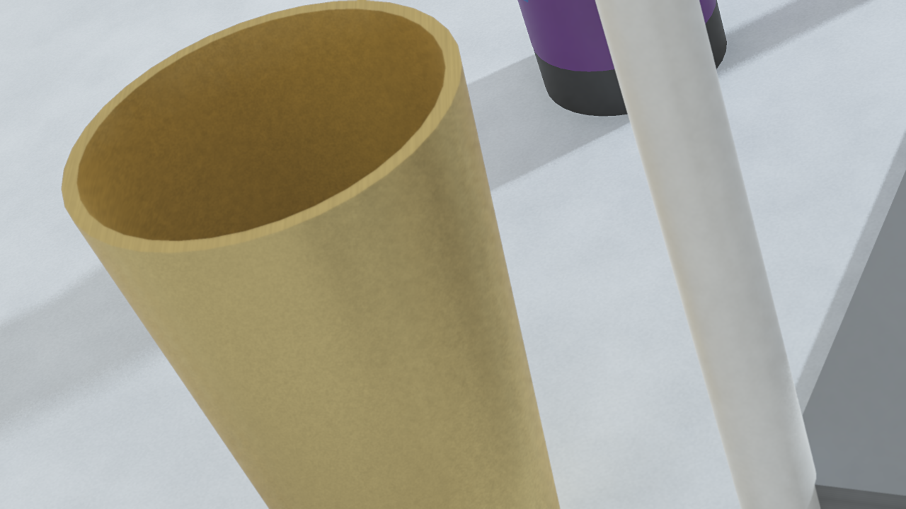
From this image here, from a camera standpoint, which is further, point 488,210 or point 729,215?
point 488,210

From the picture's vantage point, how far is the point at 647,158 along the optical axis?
309 mm

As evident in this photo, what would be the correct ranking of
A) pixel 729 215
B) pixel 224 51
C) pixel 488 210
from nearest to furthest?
1. pixel 729 215
2. pixel 488 210
3. pixel 224 51

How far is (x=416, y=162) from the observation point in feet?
1.00

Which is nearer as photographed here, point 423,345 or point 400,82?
point 423,345

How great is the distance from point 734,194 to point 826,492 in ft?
0.25

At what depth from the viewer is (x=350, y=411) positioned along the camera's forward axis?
0.33 meters

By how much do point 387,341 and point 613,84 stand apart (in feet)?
0.64

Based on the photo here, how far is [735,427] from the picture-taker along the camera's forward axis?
0.34 metres

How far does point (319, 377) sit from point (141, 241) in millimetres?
39

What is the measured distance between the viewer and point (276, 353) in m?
0.32

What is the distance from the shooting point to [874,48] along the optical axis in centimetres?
49.2

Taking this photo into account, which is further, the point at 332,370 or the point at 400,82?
the point at 400,82

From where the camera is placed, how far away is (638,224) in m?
0.46

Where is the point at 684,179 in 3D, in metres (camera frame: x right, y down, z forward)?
(0.039, -0.013, 0.308)

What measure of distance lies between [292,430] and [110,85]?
298 mm

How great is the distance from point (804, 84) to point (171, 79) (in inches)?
7.83

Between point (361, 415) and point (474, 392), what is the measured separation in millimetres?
23

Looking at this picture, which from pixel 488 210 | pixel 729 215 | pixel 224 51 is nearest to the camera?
pixel 729 215

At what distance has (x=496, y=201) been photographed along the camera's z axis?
0.49 metres

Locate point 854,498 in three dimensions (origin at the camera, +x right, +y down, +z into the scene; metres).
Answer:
(0.077, 0.047, 0.354)

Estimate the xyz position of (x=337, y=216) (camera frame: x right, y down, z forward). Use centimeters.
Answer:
(-1.9, -0.6, 30.0)

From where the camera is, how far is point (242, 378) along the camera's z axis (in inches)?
12.73
